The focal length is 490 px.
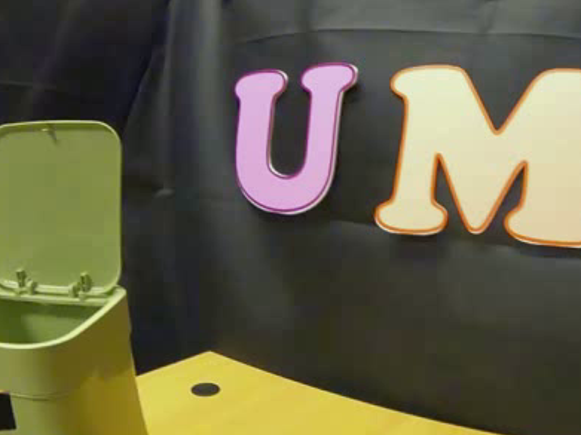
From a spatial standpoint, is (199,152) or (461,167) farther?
(199,152)

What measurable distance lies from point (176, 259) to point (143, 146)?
336 millimetres

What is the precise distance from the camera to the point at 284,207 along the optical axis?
2.889ft

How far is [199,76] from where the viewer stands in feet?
3.502

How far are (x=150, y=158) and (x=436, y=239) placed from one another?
0.760 meters

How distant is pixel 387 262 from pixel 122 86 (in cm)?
87.7

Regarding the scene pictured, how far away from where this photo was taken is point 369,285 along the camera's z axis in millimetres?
772

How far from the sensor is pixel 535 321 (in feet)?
1.975

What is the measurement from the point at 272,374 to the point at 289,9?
0.812 metres

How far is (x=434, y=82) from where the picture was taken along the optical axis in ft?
2.366

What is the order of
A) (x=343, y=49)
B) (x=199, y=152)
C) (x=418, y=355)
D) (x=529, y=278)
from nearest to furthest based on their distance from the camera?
(x=529, y=278), (x=418, y=355), (x=343, y=49), (x=199, y=152)

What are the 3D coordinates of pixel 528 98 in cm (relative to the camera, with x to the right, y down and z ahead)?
(32.2, -20.6, 62.8)

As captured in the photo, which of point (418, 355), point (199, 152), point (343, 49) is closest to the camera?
point (418, 355)

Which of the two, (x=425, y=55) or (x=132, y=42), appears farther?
(x=132, y=42)

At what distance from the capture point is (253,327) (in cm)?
93.5

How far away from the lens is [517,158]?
631 millimetres

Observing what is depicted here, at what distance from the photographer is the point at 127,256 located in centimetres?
122.0

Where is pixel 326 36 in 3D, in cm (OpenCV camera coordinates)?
(3.6, -38.0, 86.6)

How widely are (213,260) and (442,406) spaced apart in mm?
554

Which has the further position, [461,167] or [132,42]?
[132,42]

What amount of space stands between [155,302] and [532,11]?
102.8 cm

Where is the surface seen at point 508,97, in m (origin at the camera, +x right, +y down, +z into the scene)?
(0.302, -0.211, 0.650)

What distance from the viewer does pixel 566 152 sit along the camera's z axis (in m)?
0.587
